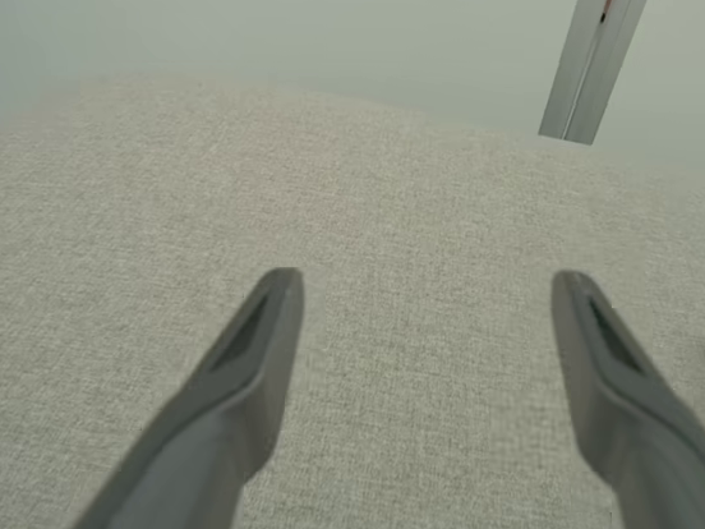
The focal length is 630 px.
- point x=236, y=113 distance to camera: 43.2cm.
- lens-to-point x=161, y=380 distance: 23.6cm.
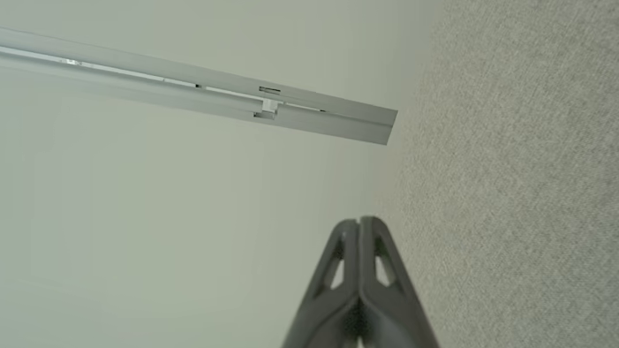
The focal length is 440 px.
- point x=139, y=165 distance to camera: 79.7cm.
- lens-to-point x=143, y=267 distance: 91.1cm.
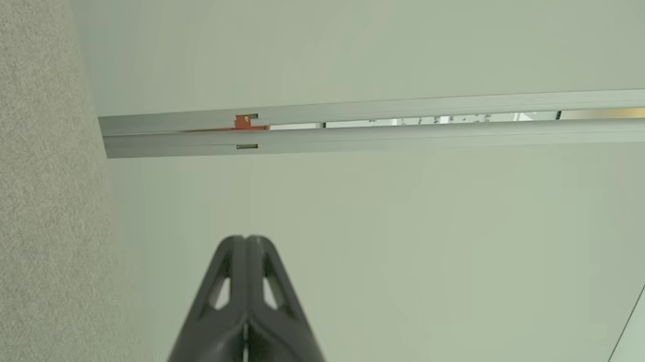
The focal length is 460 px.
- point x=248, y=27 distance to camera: 67.5cm.
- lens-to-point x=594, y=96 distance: 77.6cm.
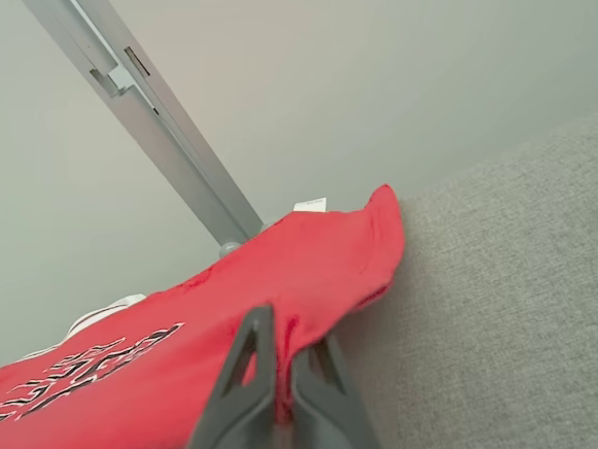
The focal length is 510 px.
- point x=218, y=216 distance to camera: 67.5cm.
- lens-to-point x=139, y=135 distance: 61.4cm.
